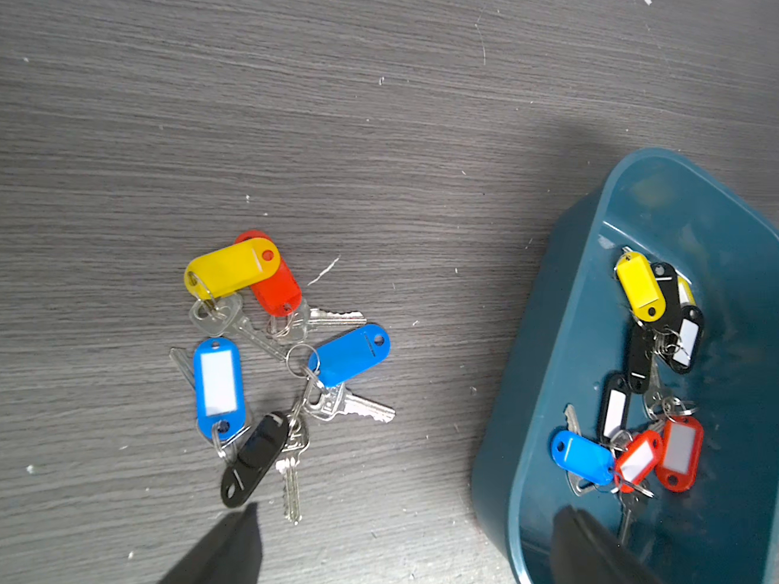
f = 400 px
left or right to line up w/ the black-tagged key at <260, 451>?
The answer is left.
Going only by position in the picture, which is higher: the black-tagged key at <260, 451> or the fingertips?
In the picture, the black-tagged key at <260, 451> appears higher than the fingertips.
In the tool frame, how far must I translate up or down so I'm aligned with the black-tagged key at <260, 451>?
It's 0.058 m down in the gripper's frame.
